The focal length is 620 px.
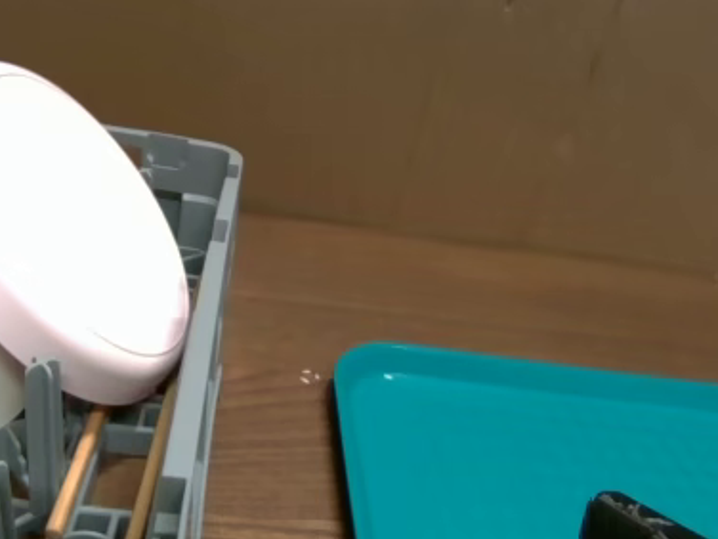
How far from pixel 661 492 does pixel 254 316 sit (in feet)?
0.92

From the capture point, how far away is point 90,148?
1.050 ft

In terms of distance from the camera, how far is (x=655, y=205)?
67.8 cm

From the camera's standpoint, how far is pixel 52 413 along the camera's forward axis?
0.719 ft

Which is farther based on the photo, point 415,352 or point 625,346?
point 625,346

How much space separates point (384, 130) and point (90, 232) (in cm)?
36.2

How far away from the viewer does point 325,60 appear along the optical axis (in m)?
0.56

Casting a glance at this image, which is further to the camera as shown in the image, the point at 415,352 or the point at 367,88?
the point at 367,88

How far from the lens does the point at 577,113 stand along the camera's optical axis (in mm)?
614

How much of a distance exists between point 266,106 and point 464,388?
31.1cm

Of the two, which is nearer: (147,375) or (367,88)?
(147,375)

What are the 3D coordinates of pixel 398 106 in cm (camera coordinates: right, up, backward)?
(3.4, 14.9, -58.4)

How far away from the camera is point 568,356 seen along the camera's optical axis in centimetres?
50.2

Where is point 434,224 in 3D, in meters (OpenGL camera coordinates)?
(0.075, 0.045, -0.652)

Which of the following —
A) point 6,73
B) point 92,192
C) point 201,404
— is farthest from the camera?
point 92,192

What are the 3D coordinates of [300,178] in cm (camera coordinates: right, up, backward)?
(-5.8, 8.8, -60.5)

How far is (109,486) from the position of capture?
28.2 centimetres

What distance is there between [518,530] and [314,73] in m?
0.41

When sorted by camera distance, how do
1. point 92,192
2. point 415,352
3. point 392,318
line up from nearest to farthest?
point 92,192 → point 415,352 → point 392,318

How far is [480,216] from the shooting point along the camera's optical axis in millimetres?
654

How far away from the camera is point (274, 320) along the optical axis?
0.45 m

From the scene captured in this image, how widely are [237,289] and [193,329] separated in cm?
24.4

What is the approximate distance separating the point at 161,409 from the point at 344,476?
104mm
